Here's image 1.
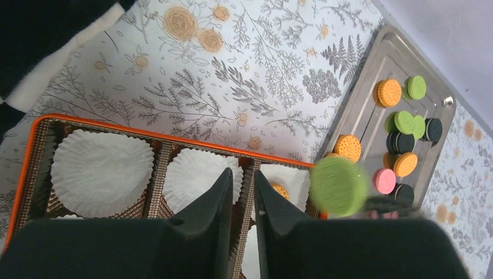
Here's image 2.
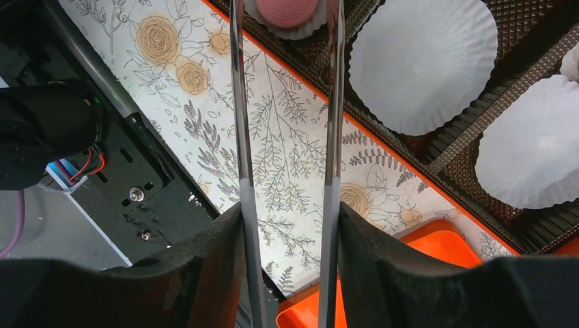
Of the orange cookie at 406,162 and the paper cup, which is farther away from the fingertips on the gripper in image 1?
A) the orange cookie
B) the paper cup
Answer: A
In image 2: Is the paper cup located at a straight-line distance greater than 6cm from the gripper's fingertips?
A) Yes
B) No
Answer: A
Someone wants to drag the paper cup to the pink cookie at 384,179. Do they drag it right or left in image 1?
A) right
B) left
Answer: A
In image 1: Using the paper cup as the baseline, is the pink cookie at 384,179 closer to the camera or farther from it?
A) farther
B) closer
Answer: A
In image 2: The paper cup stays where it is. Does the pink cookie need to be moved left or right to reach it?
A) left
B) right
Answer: B
